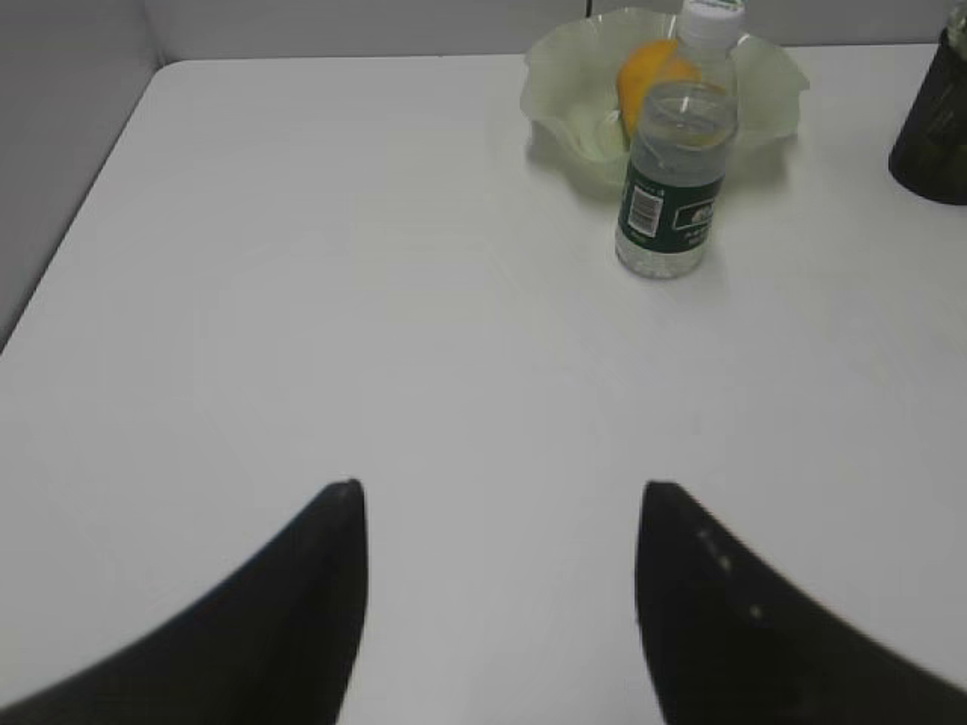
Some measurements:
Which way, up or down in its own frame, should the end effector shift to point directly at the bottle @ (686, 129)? Up
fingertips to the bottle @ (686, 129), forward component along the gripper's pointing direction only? 12.8 inches
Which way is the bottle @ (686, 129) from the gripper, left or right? Right
